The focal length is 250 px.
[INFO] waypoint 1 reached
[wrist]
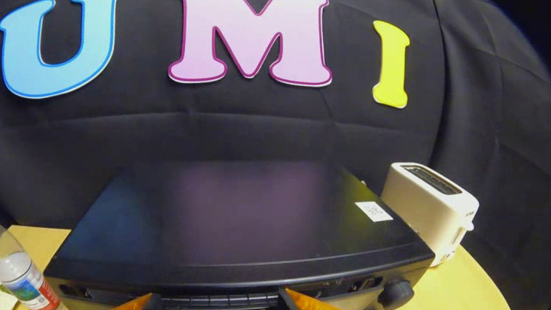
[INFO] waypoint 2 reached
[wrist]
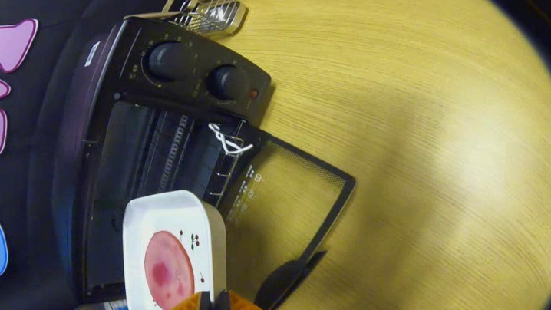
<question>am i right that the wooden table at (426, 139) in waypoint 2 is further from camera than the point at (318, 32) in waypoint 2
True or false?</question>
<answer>False</answer>
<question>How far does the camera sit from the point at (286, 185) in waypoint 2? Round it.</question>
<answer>Its depth is about 27 centimetres.</answer>
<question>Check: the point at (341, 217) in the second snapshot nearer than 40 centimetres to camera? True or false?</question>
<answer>True</answer>
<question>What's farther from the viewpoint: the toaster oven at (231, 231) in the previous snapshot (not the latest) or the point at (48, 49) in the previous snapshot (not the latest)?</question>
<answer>The point at (48, 49) in the previous snapshot (not the latest) is deeper.</answer>
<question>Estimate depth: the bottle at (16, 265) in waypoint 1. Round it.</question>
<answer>It's 13 centimetres away.</answer>
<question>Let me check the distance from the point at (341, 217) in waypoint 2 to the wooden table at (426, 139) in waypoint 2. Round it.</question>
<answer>That's roughly 12 centimetres.</answer>
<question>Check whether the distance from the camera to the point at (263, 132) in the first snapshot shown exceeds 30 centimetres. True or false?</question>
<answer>True</answer>
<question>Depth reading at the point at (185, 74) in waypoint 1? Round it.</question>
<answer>Around 45 centimetres.</answer>
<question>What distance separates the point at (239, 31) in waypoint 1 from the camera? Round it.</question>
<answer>It's 46 centimetres away.</answer>
